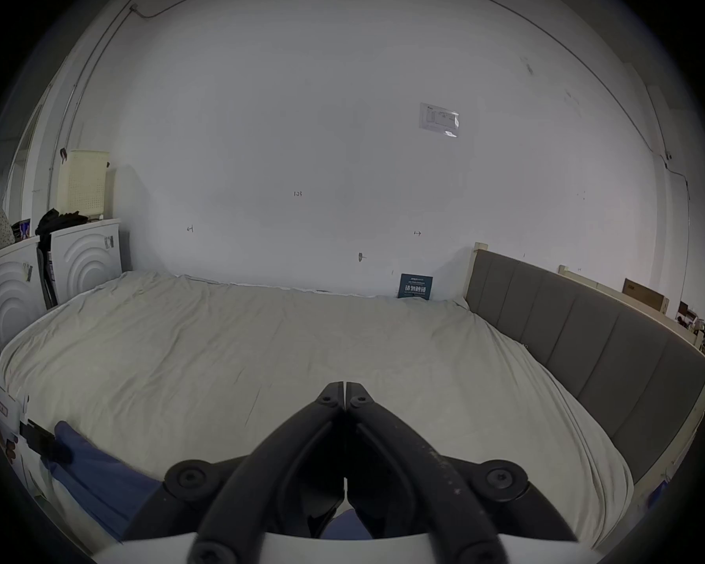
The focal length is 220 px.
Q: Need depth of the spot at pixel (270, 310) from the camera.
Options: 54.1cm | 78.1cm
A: 78.1cm
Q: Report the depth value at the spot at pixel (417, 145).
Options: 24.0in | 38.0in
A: 38.0in
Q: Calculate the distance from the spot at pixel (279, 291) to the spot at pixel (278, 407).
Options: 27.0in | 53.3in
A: 27.0in
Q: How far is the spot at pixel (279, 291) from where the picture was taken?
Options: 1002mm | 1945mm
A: 1002mm
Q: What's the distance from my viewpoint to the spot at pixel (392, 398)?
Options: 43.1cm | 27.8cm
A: 43.1cm
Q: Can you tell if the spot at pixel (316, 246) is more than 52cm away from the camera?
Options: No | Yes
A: Yes
